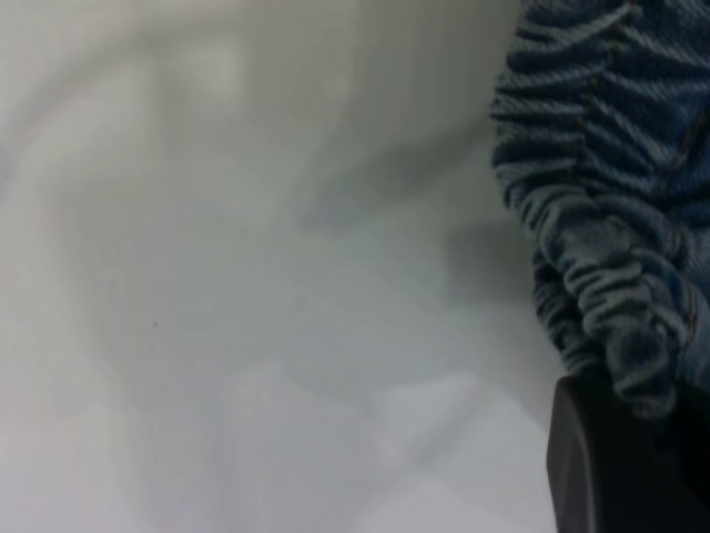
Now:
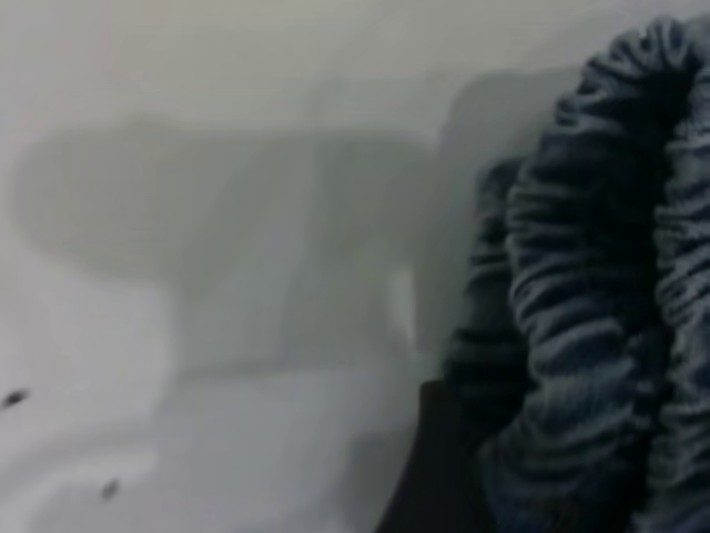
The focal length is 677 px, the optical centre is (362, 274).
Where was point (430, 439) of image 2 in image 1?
on the gripper
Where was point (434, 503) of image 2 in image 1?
on the gripper
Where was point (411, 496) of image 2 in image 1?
on the gripper
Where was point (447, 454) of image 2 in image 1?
on the gripper
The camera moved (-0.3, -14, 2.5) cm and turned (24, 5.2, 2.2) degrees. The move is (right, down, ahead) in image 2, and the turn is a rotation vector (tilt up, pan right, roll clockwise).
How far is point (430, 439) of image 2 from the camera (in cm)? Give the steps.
Same point in image 1: it moves with the camera, so can't triangulate
Depth: about 10.4 cm
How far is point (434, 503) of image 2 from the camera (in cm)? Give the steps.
Same point in image 1: it moves with the camera, so can't triangulate
Depth: about 8.7 cm
